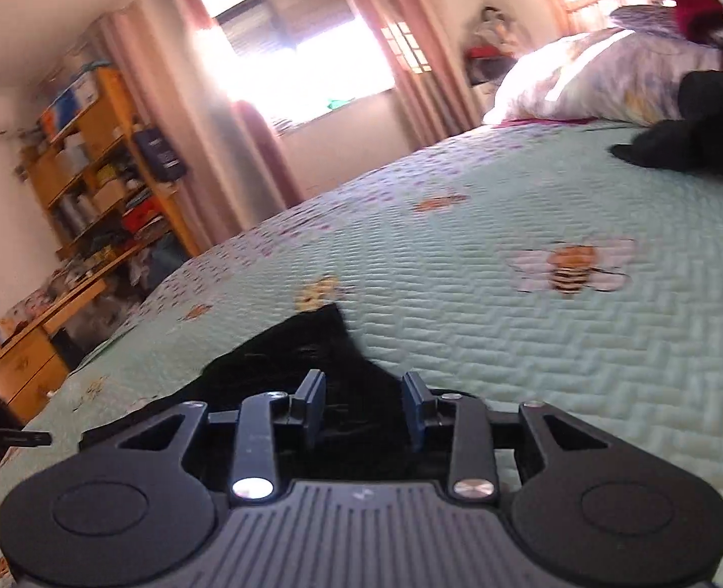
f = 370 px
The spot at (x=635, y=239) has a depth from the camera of 297 millimetres.
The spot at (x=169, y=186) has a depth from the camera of 2212 millimetres.
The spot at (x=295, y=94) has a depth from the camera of 2473 millimetres.
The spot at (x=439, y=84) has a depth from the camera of 2245 millimetres.
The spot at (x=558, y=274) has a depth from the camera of 319 millimetres.
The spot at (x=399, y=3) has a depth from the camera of 1976 millimetres.
